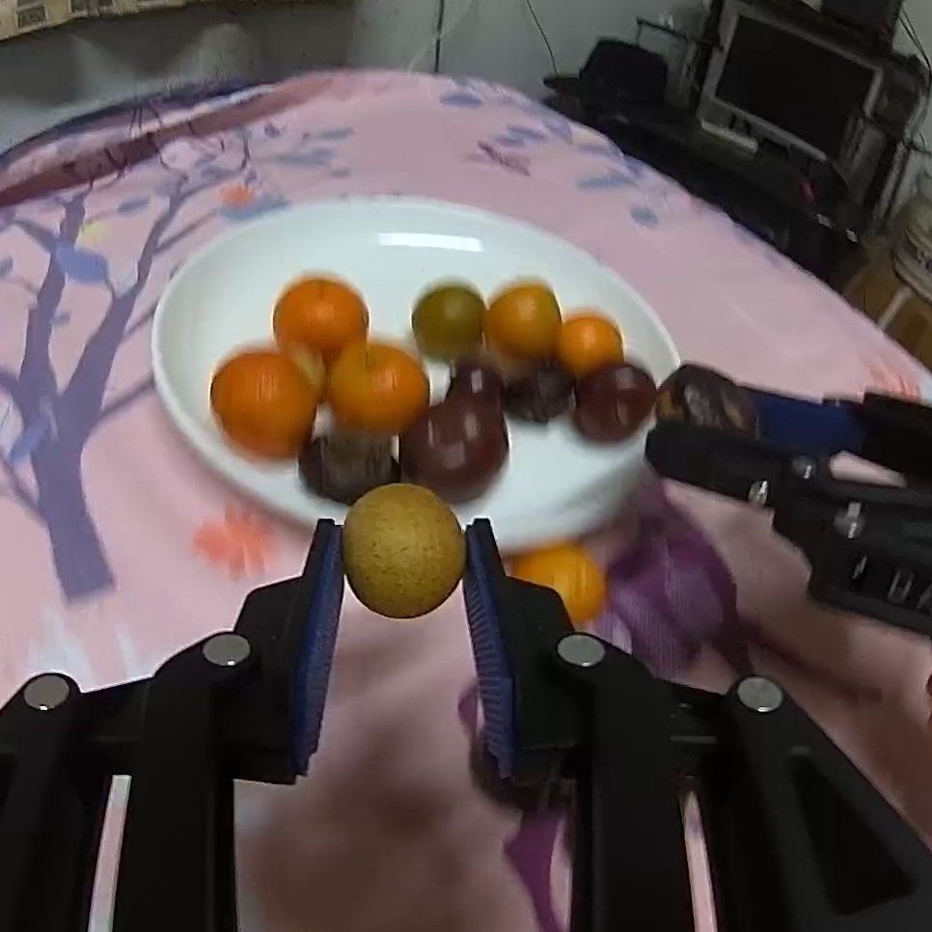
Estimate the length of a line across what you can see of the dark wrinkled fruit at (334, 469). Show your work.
Real size ~ 3.4 cm
Endpoints: (302, 479), (391, 453)
Apparent size = sqrt((391 - 302)**2 + (479 - 453)**2) = 93 px
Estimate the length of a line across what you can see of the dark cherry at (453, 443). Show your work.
Real size ~ 3.7 cm
Endpoints: (413, 422), (501, 468)
Apparent size = sqrt((501 - 413)**2 + (468 - 422)**2) = 99 px
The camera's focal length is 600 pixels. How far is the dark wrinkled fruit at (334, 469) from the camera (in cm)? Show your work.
Depth = focal length * real size / apparent size = 600 * 3.4 / 93 = 21.9 cm
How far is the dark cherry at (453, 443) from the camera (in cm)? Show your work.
Depth = focal length * real size / apparent size = 600 * 3.7 / 99 = 22.4 cm
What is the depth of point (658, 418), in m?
0.168
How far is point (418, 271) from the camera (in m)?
0.353
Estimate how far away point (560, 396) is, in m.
0.254
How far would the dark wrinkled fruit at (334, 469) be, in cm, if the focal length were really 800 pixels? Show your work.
Depth = focal length * real size / apparent size = 800 * 3.4 / 93 = 29.2 cm
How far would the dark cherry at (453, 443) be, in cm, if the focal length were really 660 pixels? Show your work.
Depth = focal length * real size / apparent size = 660 * 3.7 / 99 = 24.7 cm
